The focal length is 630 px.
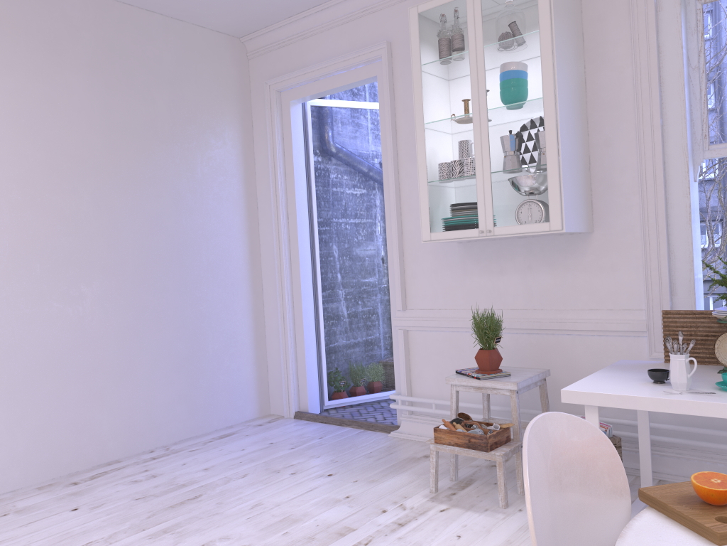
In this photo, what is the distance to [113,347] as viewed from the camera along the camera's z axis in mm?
3969

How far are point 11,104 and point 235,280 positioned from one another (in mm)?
1861

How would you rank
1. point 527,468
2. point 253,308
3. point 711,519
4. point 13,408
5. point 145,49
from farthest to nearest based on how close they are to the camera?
point 253,308, point 145,49, point 13,408, point 711,519, point 527,468

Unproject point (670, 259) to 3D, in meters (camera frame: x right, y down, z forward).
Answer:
(1.52, -0.06, 3.11)

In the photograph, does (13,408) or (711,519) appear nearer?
(711,519)

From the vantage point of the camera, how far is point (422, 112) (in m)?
3.46

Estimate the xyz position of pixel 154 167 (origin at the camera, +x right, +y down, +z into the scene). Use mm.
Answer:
(-1409, -711, 4243)

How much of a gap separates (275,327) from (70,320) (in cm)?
155

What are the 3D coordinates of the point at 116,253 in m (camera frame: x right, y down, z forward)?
(-1.57, -0.12, 4.01)

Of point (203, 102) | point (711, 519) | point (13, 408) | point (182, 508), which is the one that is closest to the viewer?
point (711, 519)

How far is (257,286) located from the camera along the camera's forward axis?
16.1ft

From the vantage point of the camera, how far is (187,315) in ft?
14.4

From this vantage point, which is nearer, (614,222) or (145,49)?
(614,222)

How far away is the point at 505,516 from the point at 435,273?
1.59m

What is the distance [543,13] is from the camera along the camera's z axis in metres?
3.01

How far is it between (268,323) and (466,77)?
2.52 metres

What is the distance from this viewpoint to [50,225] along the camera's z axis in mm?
3697

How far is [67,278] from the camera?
3.76 meters

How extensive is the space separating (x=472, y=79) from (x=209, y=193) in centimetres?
218

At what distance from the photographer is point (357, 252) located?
506cm

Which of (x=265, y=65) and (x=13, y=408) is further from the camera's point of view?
(x=265, y=65)

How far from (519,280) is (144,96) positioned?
2.72 m

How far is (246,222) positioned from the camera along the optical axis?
4.84 metres
